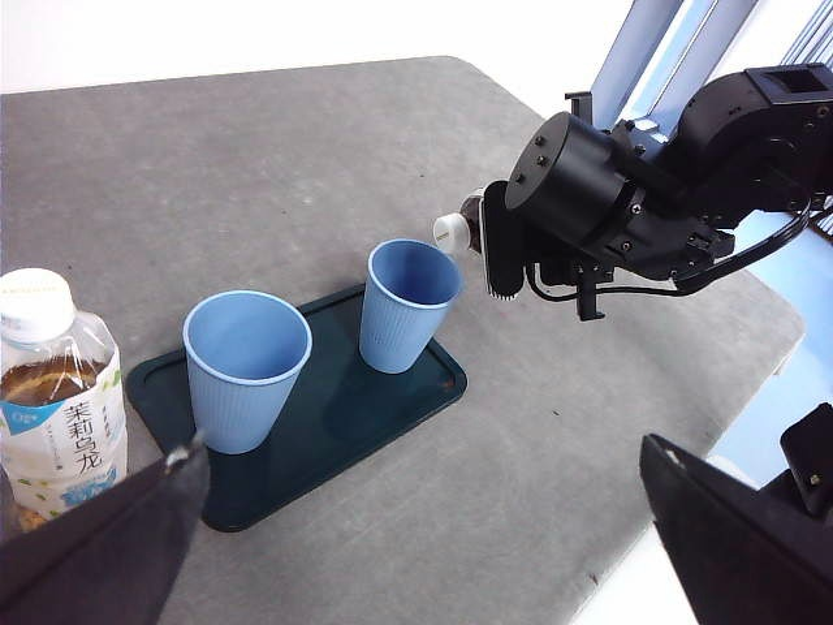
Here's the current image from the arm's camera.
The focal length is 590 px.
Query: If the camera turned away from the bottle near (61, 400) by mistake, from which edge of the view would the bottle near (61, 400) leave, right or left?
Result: left
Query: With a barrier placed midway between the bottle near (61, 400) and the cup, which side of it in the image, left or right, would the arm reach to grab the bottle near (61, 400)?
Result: left
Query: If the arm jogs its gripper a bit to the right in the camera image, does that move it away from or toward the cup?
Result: away from
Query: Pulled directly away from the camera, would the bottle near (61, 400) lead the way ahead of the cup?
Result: no
